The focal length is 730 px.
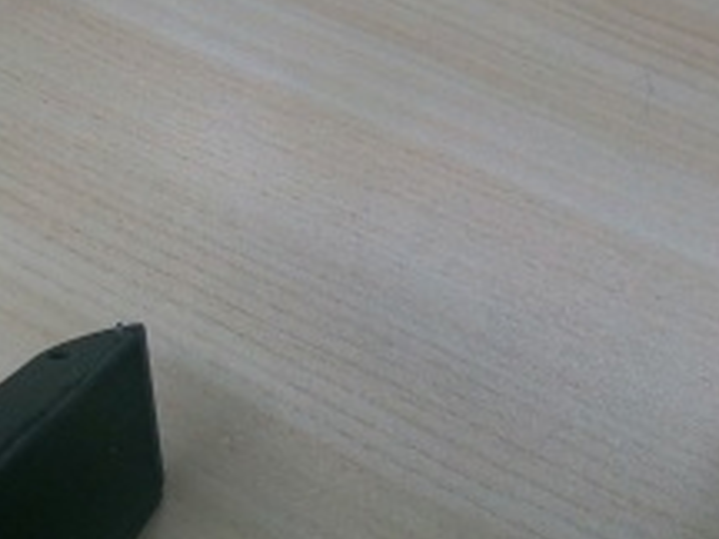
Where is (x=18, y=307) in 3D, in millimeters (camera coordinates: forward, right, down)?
(115, -52, 6)

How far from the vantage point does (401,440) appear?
0.099 metres

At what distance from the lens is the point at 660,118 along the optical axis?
12.5 cm

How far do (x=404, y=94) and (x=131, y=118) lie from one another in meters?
0.048

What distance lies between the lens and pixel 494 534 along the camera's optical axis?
92 millimetres

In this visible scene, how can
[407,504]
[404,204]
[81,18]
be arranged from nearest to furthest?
[407,504] → [404,204] → [81,18]

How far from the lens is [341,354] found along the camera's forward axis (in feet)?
0.350

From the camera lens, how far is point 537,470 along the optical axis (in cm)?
9.6

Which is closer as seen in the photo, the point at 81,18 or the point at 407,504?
the point at 407,504

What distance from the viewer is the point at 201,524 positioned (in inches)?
3.78

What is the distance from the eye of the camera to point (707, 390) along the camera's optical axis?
99 millimetres

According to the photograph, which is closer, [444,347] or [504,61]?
[444,347]

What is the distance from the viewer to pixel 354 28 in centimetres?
14.1

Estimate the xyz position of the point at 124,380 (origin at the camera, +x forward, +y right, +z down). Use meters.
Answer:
(0.078, -0.024, 0.012)

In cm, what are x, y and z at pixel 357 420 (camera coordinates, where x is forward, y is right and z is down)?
(10.1, 0.0, 2.1)

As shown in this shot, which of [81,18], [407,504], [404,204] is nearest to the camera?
[407,504]

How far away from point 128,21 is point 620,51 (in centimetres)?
9.4

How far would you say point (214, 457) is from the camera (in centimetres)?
10.0

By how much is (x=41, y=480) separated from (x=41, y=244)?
0.065m

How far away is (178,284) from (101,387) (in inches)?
1.68

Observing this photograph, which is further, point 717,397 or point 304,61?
point 304,61

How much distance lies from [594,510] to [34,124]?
0.370ft
